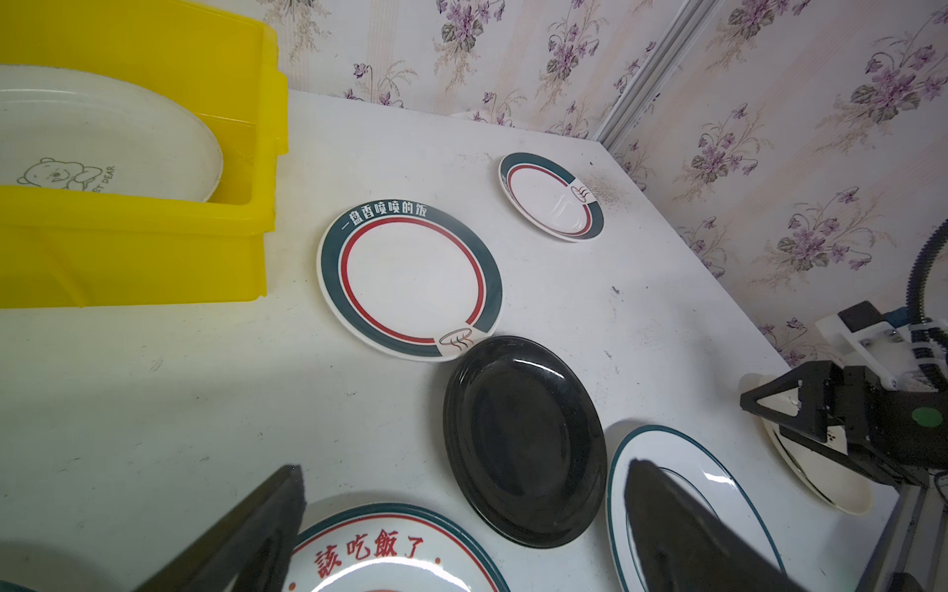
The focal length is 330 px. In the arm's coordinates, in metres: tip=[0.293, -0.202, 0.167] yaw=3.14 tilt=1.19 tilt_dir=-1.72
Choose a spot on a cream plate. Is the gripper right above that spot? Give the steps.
Cream plate: at (380, 547)
Where the gripper would land: (381, 541)
Error right in the image ≈ 0.000 m
Error up in the image ≈ -0.003 m
Image right, in the arm's axes = (cos(yaw), sin(yaw)) = (cos(3.14), sin(3.14)) = (-1.000, 0.002)
Image up, in the arm's axes = (-sin(yaw), cos(yaw)) = (-0.002, -1.000)
Move = error right × image right + error up × image up = 0.000 × (-1.000, 0.002) + (-0.003) × (-0.002, -1.000) = (0.000, 0.003) m
Goal = tip + move = (0.293, -0.202) + (0.000, 0.003) = (0.293, -0.199) m
Length of the move = √(0.000² + 0.003²) = 0.003 m
Lined up (within 0.02 m)? 0.003 < 0.02, so yes
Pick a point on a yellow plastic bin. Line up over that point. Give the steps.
Yellow plastic bin: at (90, 249)
Where the gripper would land: (381, 541)
Error right in the image ≈ -0.184 m
Error up in the image ≈ 0.114 m
Image right, in the arm's axes = (cos(yaw), sin(yaw)) = (cos(3.14), sin(3.14)) = (-1.000, 0.002)
Image up, in the arm's axes = (-sin(yaw), cos(yaw)) = (-0.002, -1.000)
Move = error right × image right + error up × image up = -0.184 × (-1.000, 0.002) + 0.114 × (-0.002, -1.000) = (0.184, -0.114) m
Goal = tip + move = (0.293, -0.202) + (0.184, -0.114) = (0.477, -0.316) m
Length of the move = √(0.184² + (-0.114)²) = 0.216 m
Lined up before moving (within 0.02 m)? 0.216 ≥ 0.02, so no
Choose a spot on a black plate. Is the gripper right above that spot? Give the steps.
Black plate: at (525, 442)
Where the gripper would land: (381, 541)
Error right in the image ≈ 0.111 m
Error up in the image ≈ 0.066 m
Image right, in the arm's axes = (cos(yaw), sin(yaw)) = (cos(3.14), sin(3.14)) = (-1.000, 0.002)
Image up, in the arm's axes = (-sin(yaw), cos(yaw)) = (-0.002, -1.000)
Move = error right × image right + error up × image up = 0.111 × (-1.000, 0.002) + 0.066 × (-0.002, -1.000) = (-0.111, -0.066) m
Goal = tip + move = (0.293, -0.202) + (-0.111, -0.066) = (0.182, -0.268) m
Length of the move = √((-0.111)² + (-0.066)²) = 0.129 m
Lined up (within 0.02 m)? 0.129 ≥ 0.02, so no
